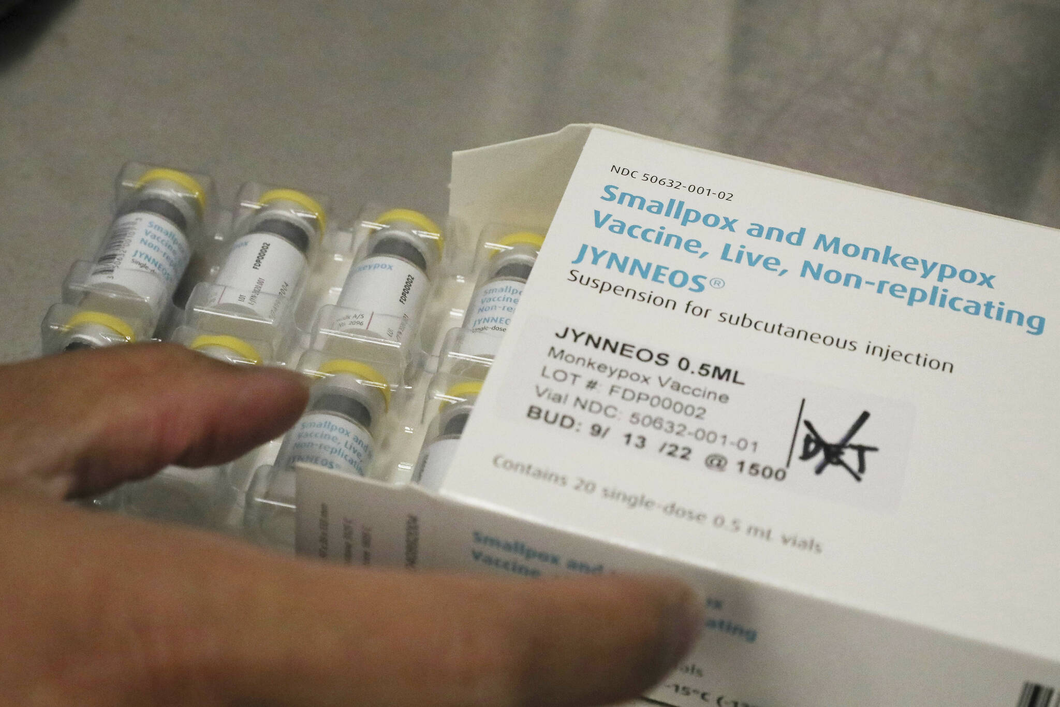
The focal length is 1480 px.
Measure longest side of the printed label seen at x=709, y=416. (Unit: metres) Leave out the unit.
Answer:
0.061
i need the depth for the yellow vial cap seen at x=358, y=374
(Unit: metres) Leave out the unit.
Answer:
0.259
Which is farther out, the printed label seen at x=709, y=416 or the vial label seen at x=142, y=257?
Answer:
vial label
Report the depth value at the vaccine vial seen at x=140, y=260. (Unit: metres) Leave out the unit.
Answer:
0.278
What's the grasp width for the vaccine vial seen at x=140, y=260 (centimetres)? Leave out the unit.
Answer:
1.6
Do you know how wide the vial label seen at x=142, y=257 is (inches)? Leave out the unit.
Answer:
0.7
